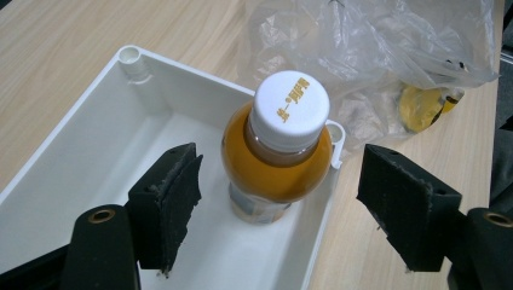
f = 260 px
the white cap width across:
2.9 centimeters.
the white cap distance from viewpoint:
10.0 centimeters.
